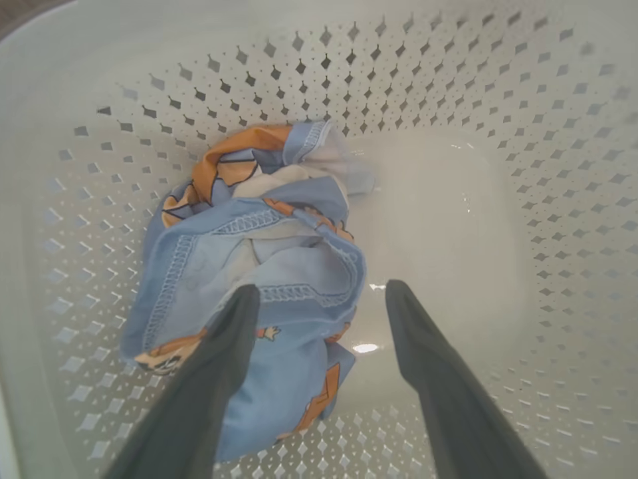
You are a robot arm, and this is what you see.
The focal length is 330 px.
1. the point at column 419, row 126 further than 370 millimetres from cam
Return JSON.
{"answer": false}
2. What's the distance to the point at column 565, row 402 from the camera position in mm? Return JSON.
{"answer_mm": 170}
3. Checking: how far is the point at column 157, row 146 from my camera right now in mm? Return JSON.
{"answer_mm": 178}
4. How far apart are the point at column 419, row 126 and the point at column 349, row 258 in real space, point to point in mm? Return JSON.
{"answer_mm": 127}
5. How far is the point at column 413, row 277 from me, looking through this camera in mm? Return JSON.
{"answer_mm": 240}
